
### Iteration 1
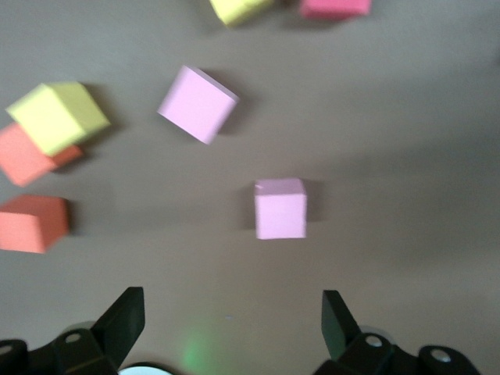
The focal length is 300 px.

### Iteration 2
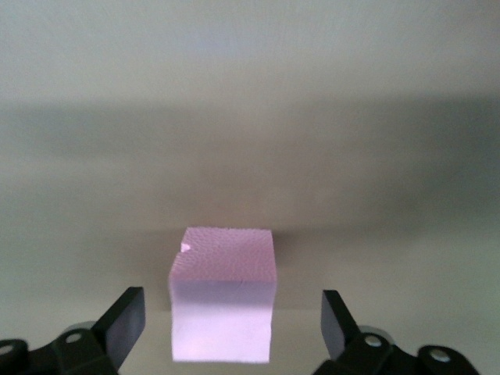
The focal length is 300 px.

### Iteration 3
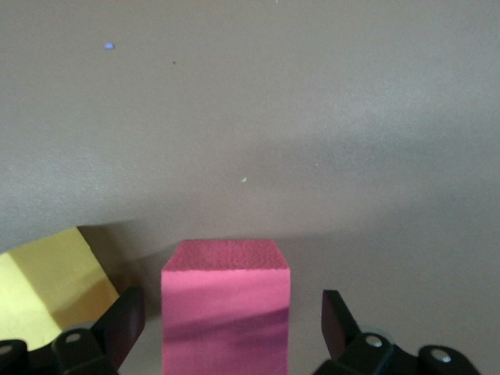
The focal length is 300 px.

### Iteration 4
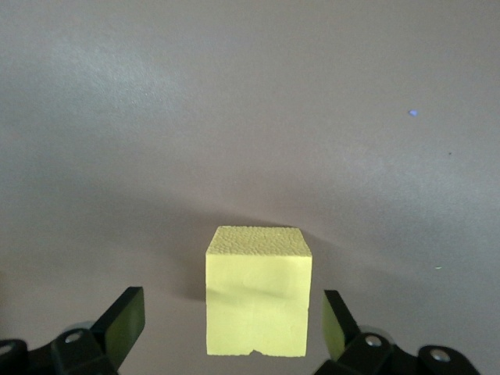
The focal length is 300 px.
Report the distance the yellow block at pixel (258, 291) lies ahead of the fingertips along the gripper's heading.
roughly 0.6 cm
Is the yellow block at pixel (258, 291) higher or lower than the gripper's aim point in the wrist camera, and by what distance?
0.5 cm up
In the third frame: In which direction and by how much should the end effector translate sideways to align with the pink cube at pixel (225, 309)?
0.2 cm to the left
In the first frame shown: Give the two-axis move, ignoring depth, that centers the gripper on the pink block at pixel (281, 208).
4.6 cm to the right, 2.2 cm up
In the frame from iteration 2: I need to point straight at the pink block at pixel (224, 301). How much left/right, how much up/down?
0.5 cm to the left, 0.0 cm up
